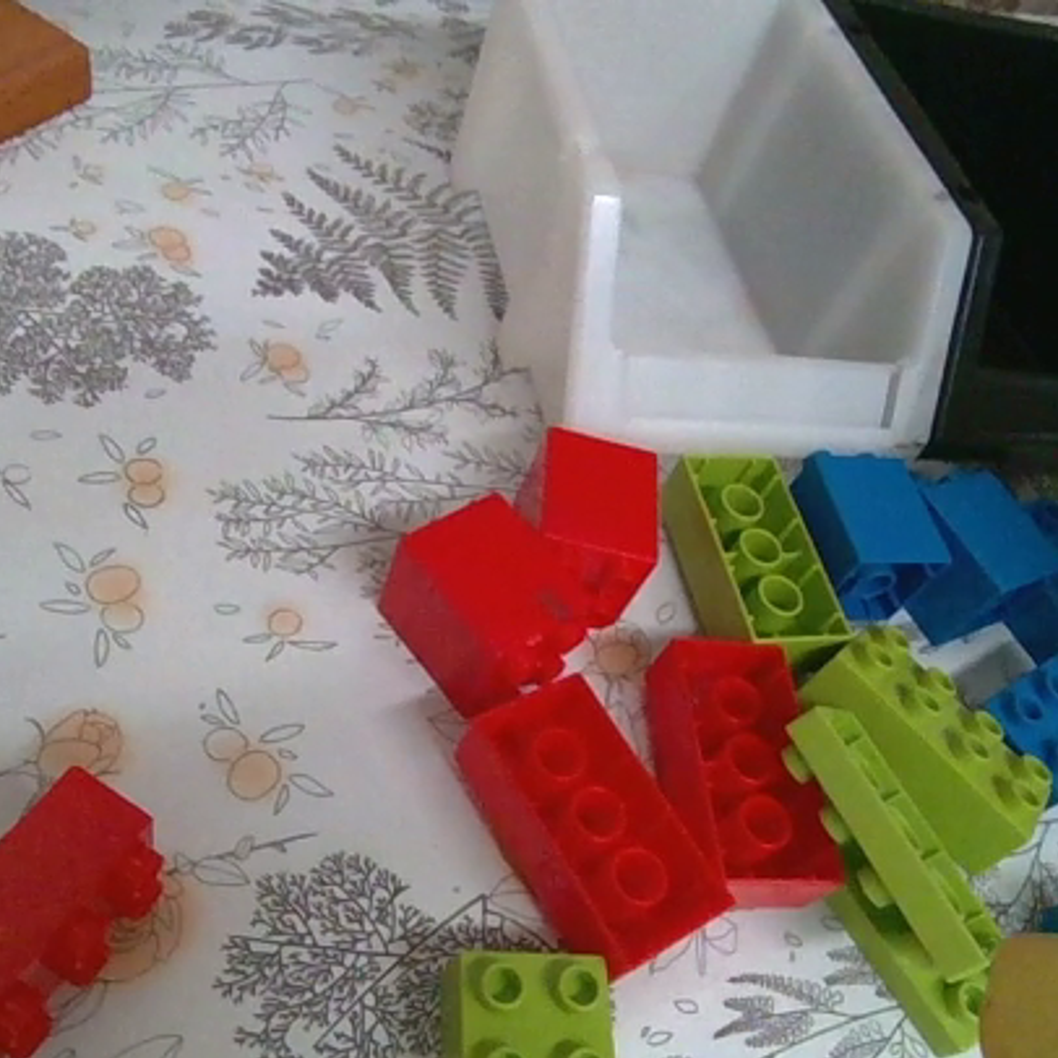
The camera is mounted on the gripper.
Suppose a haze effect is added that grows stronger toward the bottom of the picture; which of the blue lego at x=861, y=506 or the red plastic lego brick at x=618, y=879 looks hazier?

the red plastic lego brick

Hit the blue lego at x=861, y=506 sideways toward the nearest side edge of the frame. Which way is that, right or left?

right

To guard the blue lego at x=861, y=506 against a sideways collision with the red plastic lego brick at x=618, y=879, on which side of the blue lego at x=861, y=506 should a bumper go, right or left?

left

